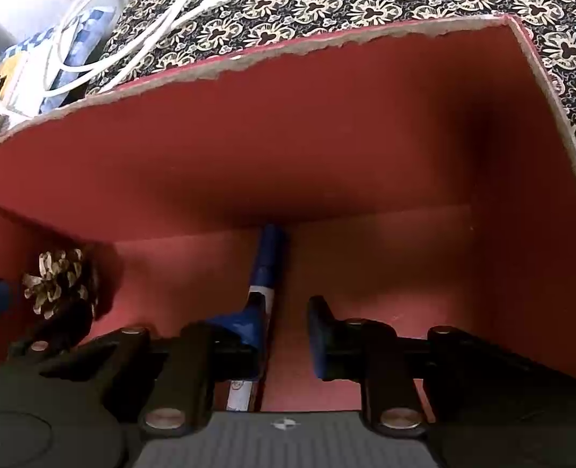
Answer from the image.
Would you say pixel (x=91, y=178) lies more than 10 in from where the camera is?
No

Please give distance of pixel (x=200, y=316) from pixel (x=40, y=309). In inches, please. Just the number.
4.0

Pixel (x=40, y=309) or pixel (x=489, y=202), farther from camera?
pixel (x=40, y=309)

